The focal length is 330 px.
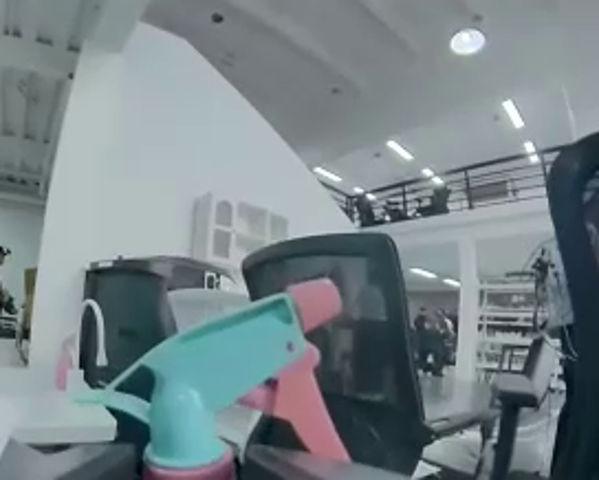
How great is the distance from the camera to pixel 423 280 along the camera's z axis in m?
5.771

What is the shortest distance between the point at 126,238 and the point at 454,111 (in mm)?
5562

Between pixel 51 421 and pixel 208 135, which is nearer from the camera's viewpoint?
pixel 51 421

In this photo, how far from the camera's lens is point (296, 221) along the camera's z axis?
3.846m

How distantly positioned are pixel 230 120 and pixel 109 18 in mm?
1944

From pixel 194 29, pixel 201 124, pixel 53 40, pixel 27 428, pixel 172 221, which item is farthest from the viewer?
pixel 194 29

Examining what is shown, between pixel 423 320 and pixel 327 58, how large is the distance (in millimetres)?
4590

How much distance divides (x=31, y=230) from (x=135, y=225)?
2.087m

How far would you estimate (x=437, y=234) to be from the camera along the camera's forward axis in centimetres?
556.2

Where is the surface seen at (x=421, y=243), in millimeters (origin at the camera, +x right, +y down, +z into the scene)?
(2025, 32, 5709)

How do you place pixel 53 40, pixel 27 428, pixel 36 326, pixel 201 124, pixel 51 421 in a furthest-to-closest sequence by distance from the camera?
1. pixel 201 124
2. pixel 53 40
3. pixel 36 326
4. pixel 51 421
5. pixel 27 428

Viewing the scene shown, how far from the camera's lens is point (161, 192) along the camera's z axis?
2677 millimetres

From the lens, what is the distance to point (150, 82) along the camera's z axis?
2726 millimetres

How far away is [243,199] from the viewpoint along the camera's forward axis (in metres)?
3.335

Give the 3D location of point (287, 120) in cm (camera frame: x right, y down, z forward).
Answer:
(-17.4, -243.5, 680.2)

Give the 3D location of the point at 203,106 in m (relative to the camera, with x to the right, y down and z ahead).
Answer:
(-0.886, -1.350, 3.154)

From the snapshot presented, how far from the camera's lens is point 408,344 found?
1.838 ft

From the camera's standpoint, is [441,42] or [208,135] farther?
[441,42]

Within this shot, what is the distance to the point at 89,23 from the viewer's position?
5.600 ft

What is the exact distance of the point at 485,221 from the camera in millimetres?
5173

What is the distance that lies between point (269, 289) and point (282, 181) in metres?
3.094

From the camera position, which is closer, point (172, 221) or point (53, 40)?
point (53, 40)

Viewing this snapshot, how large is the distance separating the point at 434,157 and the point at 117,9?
234.18 inches
